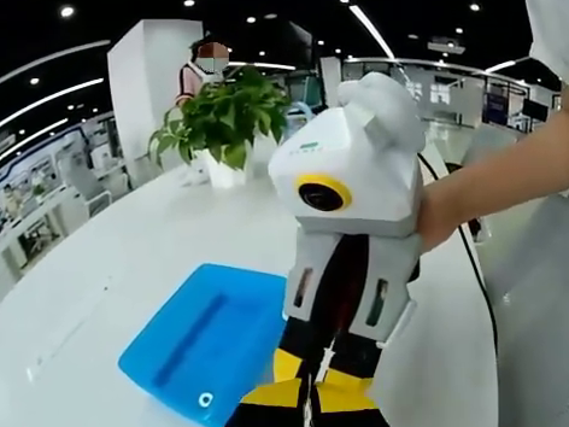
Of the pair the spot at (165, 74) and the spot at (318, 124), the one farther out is the spot at (165, 74).
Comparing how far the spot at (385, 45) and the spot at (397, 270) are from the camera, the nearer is the spot at (397, 270).
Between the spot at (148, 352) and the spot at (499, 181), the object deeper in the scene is the spot at (148, 352).
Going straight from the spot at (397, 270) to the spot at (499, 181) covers 13.5 centimetres.
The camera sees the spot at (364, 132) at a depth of 11.0 centimetres.
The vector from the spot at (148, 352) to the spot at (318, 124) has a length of 25.7 centimetres.
